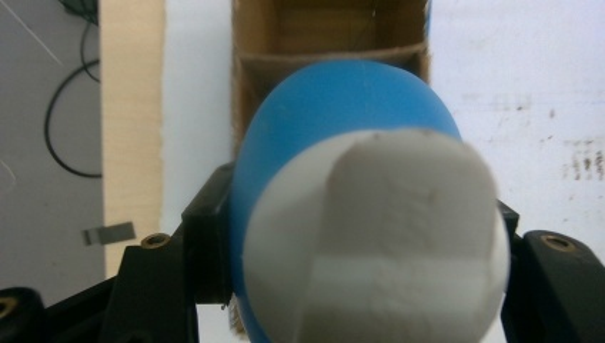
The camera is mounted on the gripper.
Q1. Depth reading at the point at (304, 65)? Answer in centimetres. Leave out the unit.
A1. 16.1

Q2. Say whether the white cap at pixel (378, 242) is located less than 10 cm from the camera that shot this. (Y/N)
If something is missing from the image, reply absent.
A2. Y.

